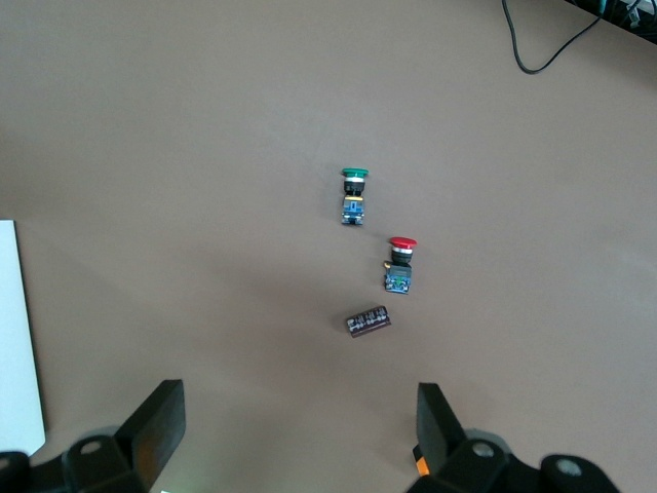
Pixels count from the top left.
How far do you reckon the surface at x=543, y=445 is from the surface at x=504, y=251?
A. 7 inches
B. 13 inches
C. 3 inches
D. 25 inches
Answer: B
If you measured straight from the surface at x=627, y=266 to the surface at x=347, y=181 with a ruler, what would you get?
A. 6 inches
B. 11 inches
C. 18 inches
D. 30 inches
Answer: C
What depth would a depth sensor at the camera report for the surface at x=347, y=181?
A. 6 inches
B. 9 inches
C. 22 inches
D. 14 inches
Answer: C
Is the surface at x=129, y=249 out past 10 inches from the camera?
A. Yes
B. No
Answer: A
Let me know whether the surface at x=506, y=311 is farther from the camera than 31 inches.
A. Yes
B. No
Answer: B
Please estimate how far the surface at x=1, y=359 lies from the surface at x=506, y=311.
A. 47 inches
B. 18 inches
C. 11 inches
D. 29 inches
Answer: D
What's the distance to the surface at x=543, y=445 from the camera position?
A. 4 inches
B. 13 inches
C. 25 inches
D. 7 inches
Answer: C
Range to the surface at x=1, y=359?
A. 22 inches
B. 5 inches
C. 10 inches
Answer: A
